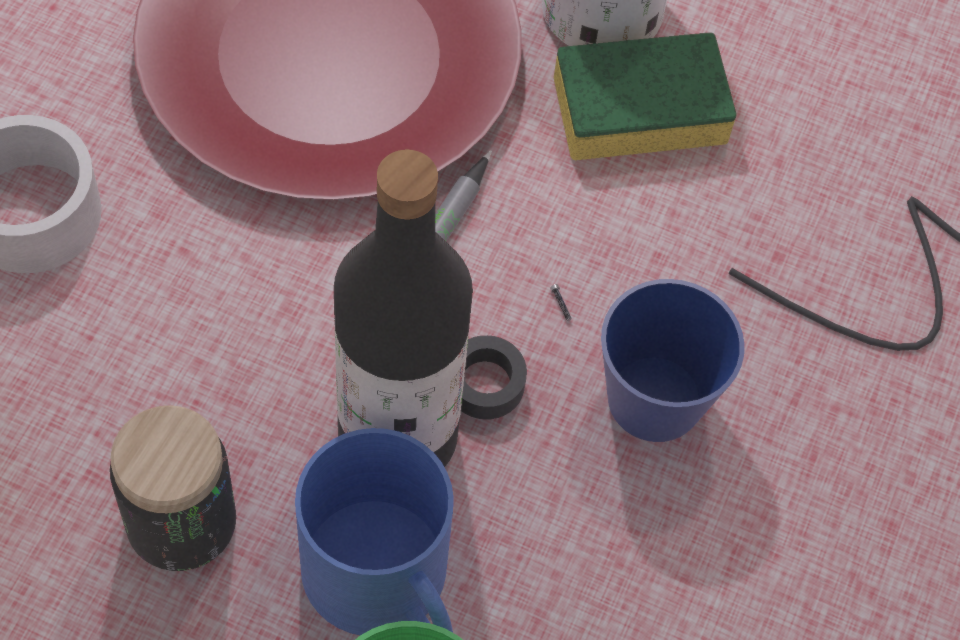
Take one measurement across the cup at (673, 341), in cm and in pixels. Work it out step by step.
Real span: about 9.9 cm
Endpoints: (611, 412), (715, 295)
Apparent span = sqrt((715 - 611)^2 + (412 - 295)^2) = 157 px
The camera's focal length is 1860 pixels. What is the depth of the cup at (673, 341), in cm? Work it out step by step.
Depth = focal length * real span / apparent span = 1860 * 9.9 / 157 = 117.3 cm
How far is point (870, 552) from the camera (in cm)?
115.7
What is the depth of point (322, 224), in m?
1.248
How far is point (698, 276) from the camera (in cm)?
124.4
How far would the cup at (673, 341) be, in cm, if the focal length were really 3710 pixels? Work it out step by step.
Depth = focal length * real span / apparent span = 3710 * 9.9 / 157 = 233.9 cm
